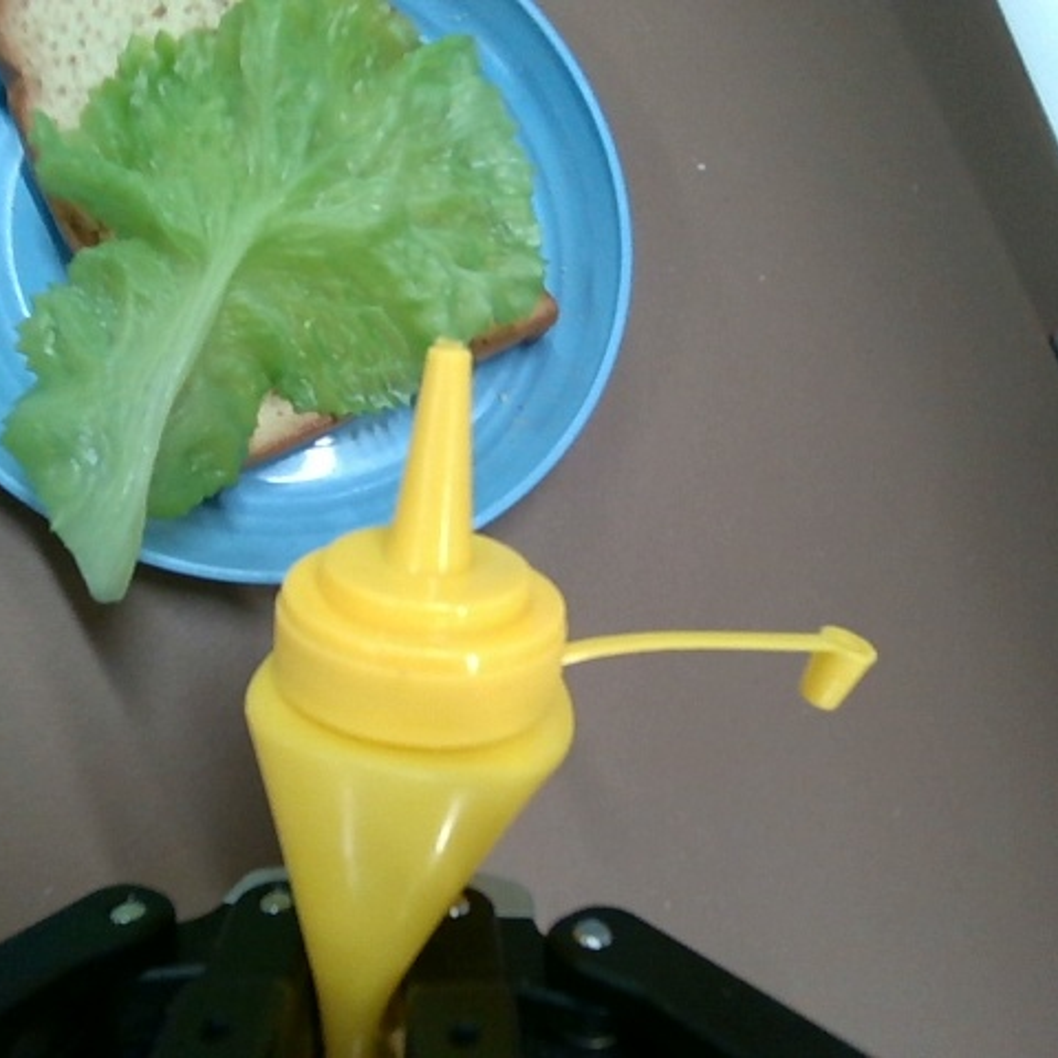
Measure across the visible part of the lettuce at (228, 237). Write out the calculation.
True span ~ 9.8 cm
Endpoints: (117, 73), (347, 413)
Span in the image = sqrt((347 - 117)**2 + (413 - 73)**2) = 410 px
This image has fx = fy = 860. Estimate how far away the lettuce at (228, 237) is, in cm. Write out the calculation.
Distance = focal length * true span / span in the image = 860 * 9.8 / 410 = 20.6 cm
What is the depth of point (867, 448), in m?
0.297
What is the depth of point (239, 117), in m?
0.202
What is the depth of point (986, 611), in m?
0.303
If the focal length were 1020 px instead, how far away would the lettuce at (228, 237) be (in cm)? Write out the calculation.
Distance = focal length * true span / span in the image = 1020 * 9.8 / 410 = 24.4 cm
